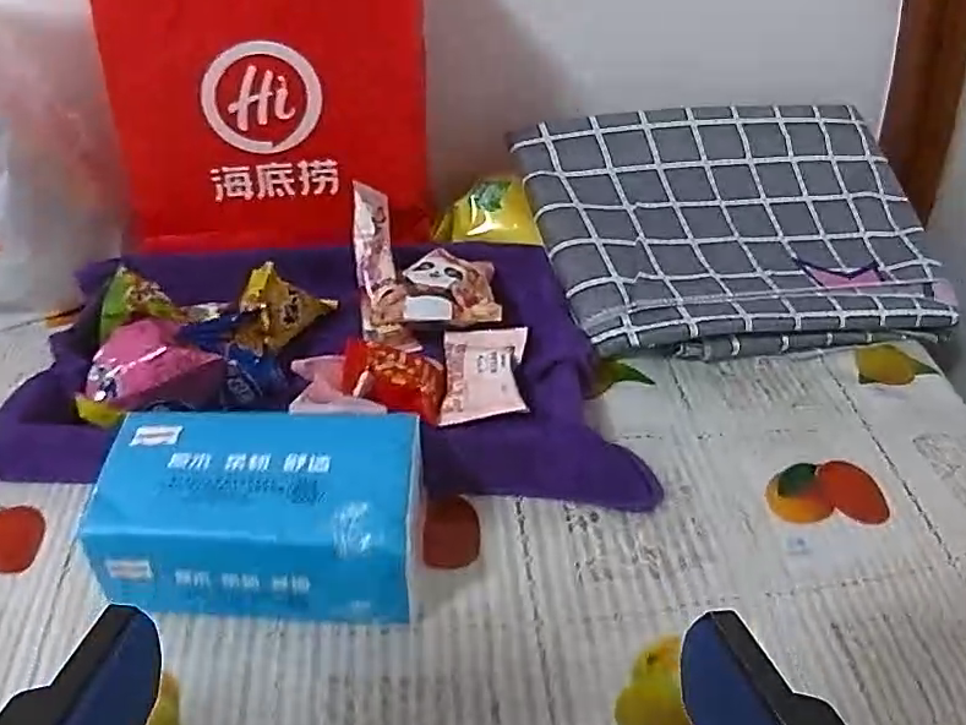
Operator: Would it be wrong to call the grey checked cloth seen at (696, 230) the larger one compared with the blue box seen at (225, 512)?
Robot: no
Operator: Would a small pan to the left move the grey checked cloth seen at (696, 230) closer to the edge of the picture?
Robot: yes
Operator: Of two statements, 'the blue box seen at (225, 512) is left of the centre' and 'the blue box seen at (225, 512) is right of the centre', which is true, the first or the second?
Robot: the first
Operator: Would recording the width of the grey checked cloth seen at (696, 230) in place of the width of the blue box seen at (225, 512) overestimate or underestimate the true width of the blue box seen at (225, 512)?
Robot: overestimate
